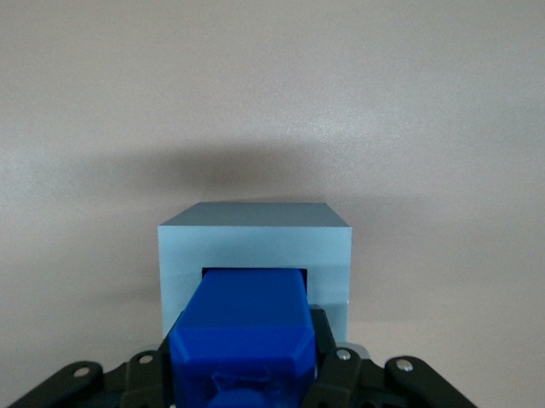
Is the blue block @ (x=243, y=352) less than 2 centimeters from where the fingers end? (Y/N) -> N
